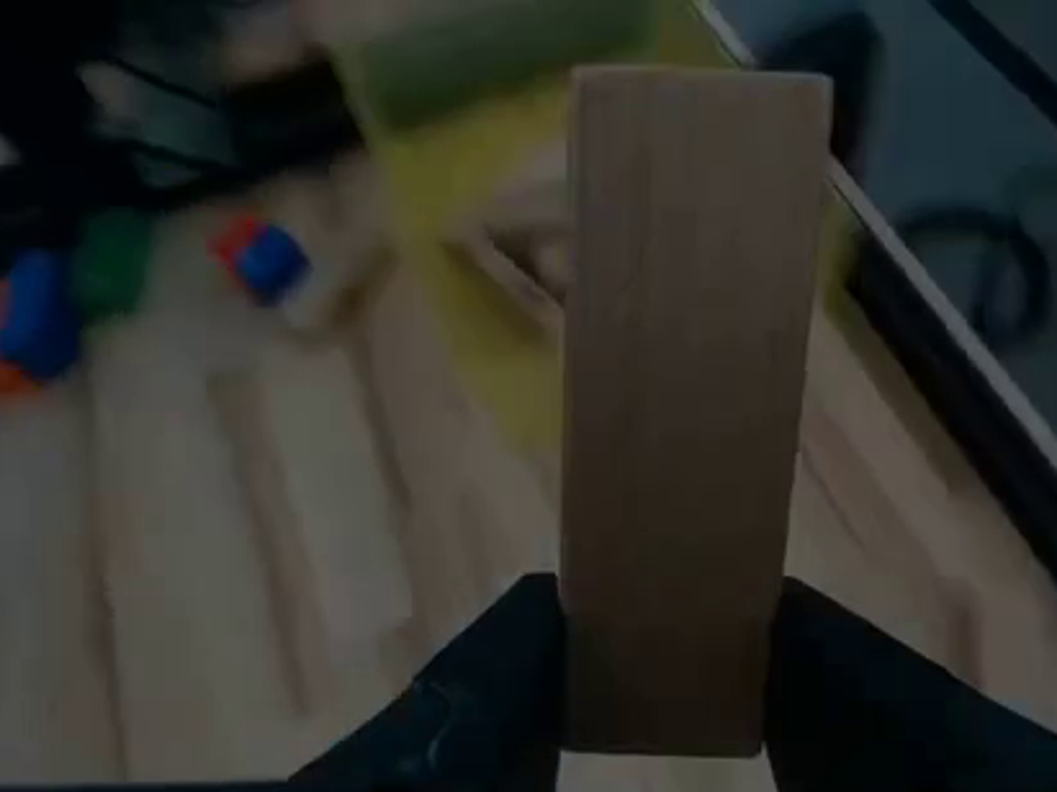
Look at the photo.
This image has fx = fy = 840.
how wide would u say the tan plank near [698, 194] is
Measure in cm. about 2.5 centimetres
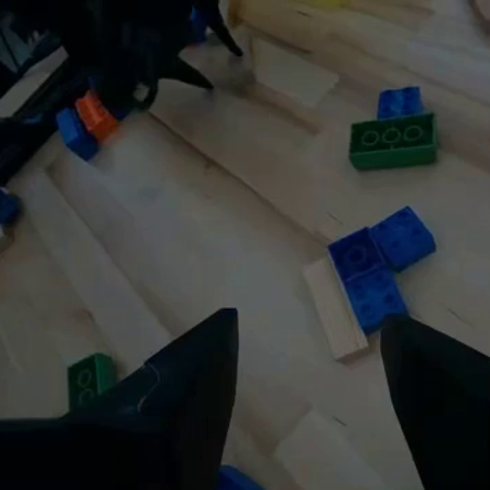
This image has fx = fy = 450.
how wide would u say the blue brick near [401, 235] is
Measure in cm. about 3.4 centimetres
